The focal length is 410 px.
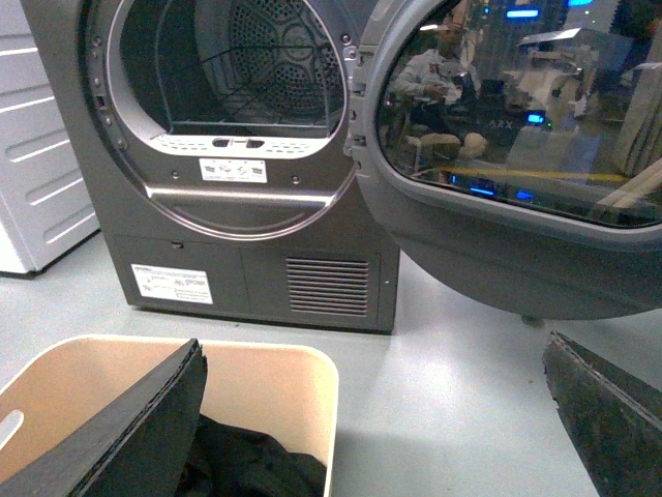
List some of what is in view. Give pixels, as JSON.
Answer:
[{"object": "hamper", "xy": [317, 377]}]

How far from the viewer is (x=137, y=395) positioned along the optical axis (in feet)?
0.255

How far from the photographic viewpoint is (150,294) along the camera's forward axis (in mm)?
905

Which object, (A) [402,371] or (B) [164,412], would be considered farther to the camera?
(A) [402,371]

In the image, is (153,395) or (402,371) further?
(402,371)

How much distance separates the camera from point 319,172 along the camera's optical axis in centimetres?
71.1

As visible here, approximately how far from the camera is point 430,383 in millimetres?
751

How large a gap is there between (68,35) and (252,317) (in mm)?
595

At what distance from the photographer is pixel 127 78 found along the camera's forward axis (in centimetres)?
72.4

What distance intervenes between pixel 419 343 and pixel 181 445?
0.795m

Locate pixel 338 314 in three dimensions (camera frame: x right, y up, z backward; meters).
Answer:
(0.015, -0.124, -0.844)

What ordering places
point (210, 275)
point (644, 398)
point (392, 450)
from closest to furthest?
point (644, 398) < point (392, 450) < point (210, 275)

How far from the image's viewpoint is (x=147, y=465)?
75mm

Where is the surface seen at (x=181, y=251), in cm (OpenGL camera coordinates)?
(-30.2, 0.5, -83.0)

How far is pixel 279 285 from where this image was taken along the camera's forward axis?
83.2 cm

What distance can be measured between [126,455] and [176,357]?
0.081 ft

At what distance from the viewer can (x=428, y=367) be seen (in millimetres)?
786

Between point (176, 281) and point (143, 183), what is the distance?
0.214 metres
